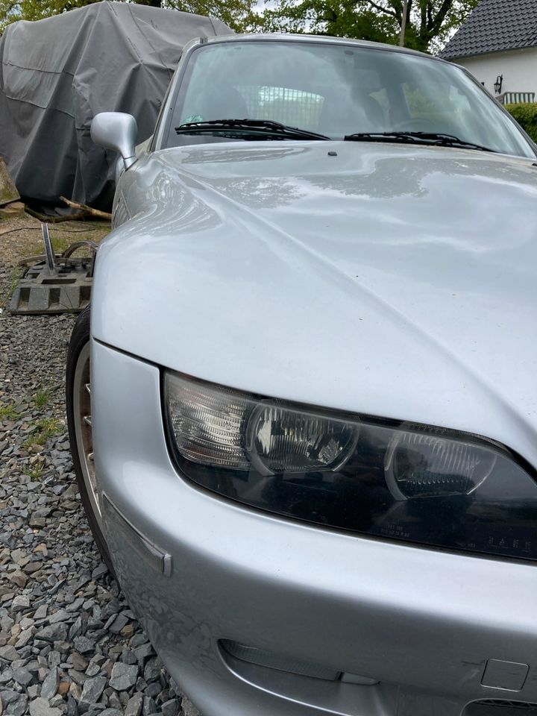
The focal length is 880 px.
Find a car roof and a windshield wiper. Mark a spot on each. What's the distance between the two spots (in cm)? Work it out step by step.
Car roof: pixel (312, 39), depth: about 347.9 cm
Windshield wiper: pixel (250, 128), depth: about 306.8 cm
Offset in the image plane: about 51.7 cm
Depth offset = 347.9 - 306.8 = 41.1 cm
Total distance = sqrt(offset in the image plane^2 + depth offset^2) = sqrt(51.7^2 + 41.1^2) = 66.0 cm
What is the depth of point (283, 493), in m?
1.899
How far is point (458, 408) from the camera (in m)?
1.851
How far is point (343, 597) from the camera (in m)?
1.810
